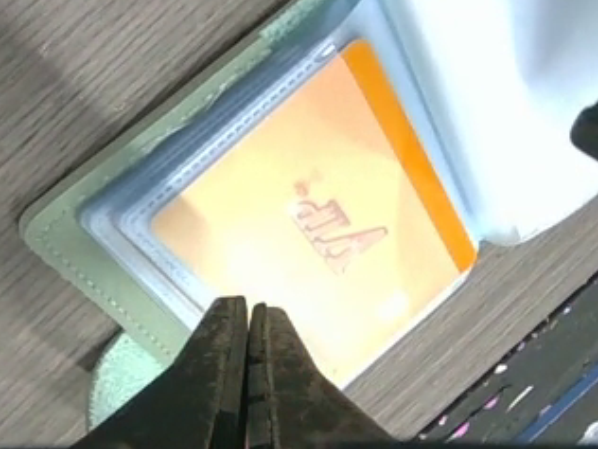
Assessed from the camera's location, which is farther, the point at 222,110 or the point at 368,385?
the point at 368,385

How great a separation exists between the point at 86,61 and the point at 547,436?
27.7cm

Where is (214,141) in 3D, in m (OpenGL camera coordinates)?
(-0.016, 0.015, -0.149)

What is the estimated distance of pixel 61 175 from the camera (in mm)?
149

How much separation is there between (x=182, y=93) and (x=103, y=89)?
0.62 inches

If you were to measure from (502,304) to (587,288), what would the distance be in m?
0.046

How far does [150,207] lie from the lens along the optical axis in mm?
149

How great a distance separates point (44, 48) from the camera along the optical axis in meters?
0.132

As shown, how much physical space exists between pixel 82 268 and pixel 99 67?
0.132 ft

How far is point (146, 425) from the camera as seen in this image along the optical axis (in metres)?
0.086

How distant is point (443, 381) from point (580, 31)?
134mm

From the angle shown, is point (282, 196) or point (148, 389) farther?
point (282, 196)

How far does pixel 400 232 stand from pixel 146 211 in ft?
0.220

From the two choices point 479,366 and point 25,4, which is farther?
point 479,366

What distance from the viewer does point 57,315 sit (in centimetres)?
16.7

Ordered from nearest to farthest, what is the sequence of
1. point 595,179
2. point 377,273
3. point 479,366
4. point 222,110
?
point 222,110 → point 377,273 → point 595,179 → point 479,366

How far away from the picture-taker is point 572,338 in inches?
12.24

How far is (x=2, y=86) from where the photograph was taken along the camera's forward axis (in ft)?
0.432

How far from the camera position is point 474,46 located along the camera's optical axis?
169 mm

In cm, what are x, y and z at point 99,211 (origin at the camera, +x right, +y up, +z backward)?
(-3.7, 0.2, -14.9)

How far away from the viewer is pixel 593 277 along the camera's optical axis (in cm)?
29.4

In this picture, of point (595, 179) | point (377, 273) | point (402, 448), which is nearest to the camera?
point (402, 448)

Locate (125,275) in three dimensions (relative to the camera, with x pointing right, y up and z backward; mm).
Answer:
(-34, -10, -160)
